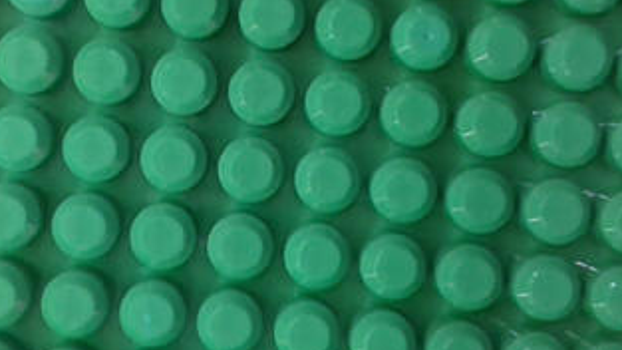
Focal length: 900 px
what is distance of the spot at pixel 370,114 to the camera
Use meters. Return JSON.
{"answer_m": 0.374}
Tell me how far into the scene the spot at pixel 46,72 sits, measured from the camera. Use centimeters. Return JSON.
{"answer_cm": 35.2}
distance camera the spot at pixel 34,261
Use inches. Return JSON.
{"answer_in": 14.3}
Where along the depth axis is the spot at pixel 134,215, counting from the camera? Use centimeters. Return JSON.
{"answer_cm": 36.7}
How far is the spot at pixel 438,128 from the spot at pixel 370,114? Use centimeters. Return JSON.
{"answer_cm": 2.8}
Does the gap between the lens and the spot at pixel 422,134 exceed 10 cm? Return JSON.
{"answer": true}
